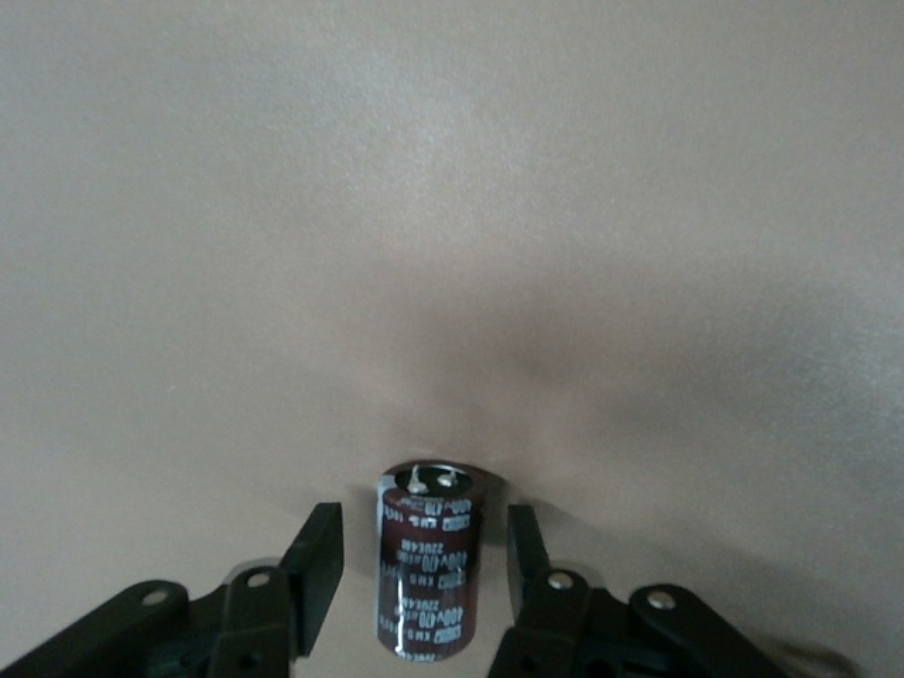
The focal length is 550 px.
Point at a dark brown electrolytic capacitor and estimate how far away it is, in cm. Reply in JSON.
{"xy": [430, 560], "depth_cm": 13.8}
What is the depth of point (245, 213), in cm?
16.2
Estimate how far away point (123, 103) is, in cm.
16.4
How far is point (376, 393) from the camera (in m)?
0.164
